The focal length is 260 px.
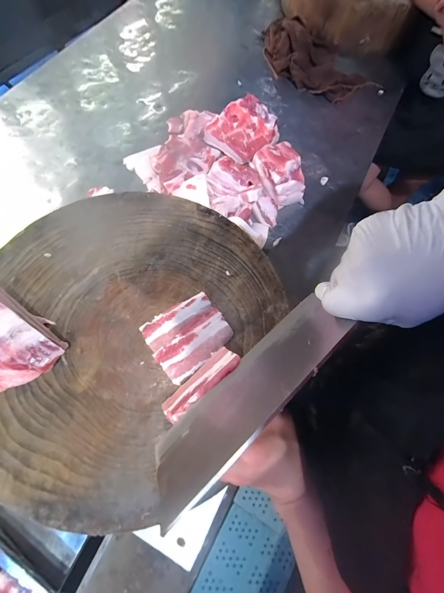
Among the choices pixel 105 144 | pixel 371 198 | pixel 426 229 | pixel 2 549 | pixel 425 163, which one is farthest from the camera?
pixel 371 198

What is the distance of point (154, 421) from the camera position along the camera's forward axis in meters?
0.293

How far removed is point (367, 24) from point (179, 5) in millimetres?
497

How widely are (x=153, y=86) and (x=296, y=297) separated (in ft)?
1.958

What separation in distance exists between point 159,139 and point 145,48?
302 mm

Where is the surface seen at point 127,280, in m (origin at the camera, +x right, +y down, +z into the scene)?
(-0.126, -0.021, 0.345)

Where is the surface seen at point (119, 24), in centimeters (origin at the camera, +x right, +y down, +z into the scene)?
(-27.0, -71.5, 68.1)

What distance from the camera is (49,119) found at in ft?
1.840

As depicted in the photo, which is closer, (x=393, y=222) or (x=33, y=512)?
(x=393, y=222)

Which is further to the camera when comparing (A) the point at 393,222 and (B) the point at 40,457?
(B) the point at 40,457

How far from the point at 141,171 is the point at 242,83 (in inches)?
14.57

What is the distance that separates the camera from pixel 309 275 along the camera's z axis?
1.615 feet

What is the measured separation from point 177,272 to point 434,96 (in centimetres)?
87.1

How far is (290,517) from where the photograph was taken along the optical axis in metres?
0.242

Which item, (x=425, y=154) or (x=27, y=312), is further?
(x=425, y=154)

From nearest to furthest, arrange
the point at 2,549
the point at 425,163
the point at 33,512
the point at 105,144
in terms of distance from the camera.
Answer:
1. the point at 33,512
2. the point at 2,549
3. the point at 105,144
4. the point at 425,163

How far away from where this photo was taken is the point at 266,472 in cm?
23.0

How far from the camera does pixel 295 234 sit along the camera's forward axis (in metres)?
0.516

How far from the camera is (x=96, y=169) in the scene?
526 millimetres

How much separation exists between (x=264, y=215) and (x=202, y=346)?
0.321 meters

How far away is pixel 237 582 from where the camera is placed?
905 mm

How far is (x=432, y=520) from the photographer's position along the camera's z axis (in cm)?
13.3

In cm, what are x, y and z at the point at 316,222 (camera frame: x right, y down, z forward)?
(19.5, -15.3, 53.5)
